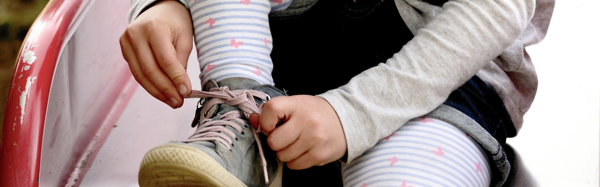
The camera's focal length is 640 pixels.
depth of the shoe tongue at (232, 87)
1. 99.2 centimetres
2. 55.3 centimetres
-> 2
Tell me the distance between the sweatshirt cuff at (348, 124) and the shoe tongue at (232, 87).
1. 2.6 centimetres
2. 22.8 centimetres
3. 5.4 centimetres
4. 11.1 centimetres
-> 4
